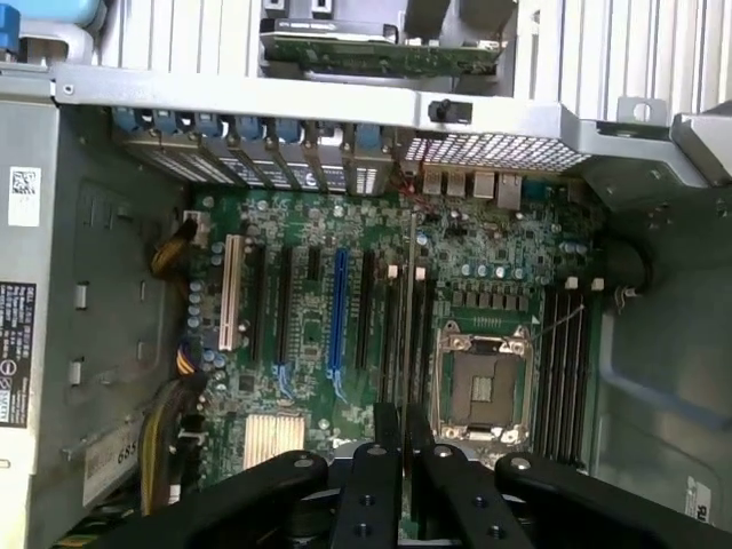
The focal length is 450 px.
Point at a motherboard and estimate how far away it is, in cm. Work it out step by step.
Position in the image: (336, 303)
Endpoints: (185, 337), (542, 329)
Apparent size = √((542 − 185)² + (337 − 329)²) = 357 px
Physical size ≈ 27.8 cm
Distance from the camera = focal length × physical size ÷ apparent size = 450 × 27.8 ÷ 357 = 35.0 cm
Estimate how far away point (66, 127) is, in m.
0.20
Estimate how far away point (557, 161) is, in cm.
29.2
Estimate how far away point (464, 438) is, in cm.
34.7
